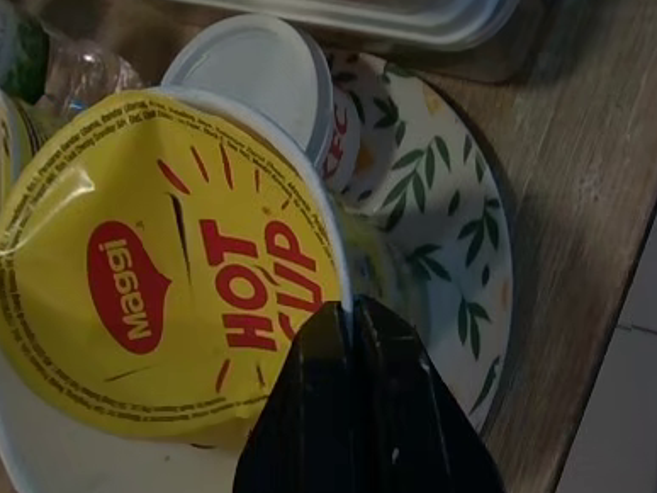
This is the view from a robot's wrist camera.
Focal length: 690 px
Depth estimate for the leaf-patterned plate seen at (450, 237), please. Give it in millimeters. approximately 255 mm
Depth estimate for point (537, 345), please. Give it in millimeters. approximately 240 mm
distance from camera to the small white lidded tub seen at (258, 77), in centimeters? approximately 26.5 cm
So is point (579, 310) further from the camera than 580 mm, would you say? nope
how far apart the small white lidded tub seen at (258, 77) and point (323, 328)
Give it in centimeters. approximately 18.8 cm
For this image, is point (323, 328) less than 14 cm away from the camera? yep
